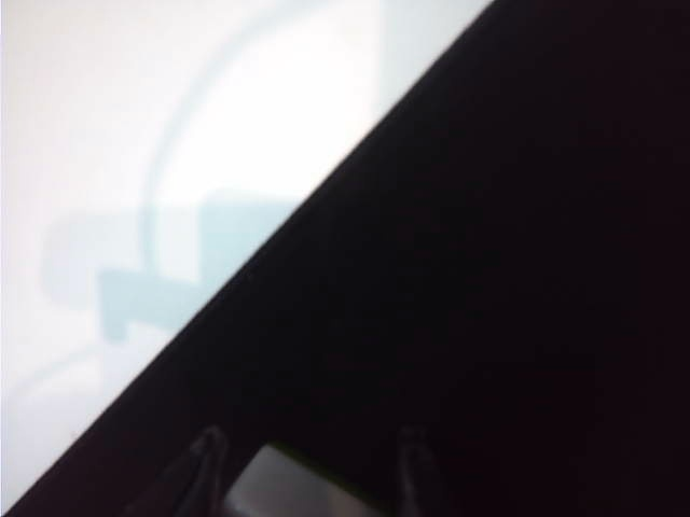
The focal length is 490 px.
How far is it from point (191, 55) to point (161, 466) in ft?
0.327

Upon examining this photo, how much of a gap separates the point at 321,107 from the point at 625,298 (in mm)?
65

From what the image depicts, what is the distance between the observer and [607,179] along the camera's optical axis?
8.2 cm

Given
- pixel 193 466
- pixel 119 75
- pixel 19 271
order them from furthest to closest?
pixel 19 271 → pixel 119 75 → pixel 193 466

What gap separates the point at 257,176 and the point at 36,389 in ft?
0.307

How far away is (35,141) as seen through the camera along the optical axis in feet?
0.389

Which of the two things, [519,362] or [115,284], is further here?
[115,284]

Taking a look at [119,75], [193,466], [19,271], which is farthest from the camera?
[19,271]

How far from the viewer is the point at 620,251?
0.273 ft

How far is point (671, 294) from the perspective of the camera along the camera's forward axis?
0.271 feet

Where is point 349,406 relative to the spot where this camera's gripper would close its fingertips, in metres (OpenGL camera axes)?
(0.008, 0.006, -0.010)

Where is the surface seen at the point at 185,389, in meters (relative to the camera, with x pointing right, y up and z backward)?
(-0.040, -0.031, -0.118)

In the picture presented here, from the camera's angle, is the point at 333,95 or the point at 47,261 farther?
the point at 47,261

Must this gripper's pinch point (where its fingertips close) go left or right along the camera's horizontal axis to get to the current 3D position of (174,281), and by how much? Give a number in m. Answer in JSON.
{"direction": "left", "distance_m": 0.033}

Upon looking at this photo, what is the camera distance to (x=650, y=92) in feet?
0.254

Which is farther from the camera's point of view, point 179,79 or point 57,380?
point 57,380

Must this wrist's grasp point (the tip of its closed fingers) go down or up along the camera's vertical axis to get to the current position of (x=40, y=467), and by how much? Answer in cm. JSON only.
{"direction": "down", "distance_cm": 2.3}

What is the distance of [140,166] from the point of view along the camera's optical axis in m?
0.111

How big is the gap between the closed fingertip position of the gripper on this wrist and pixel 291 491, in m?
0.021

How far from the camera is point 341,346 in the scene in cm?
10.3

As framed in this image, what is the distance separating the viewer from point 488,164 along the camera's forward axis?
0.087 meters

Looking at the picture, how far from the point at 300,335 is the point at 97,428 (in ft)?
0.222

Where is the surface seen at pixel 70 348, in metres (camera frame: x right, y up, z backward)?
(-0.075, -0.023, -0.130)

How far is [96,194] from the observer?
0.382ft

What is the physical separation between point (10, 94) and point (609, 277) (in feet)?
0.452

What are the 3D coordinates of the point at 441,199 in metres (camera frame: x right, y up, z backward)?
(0.016, 0.011, -0.090)
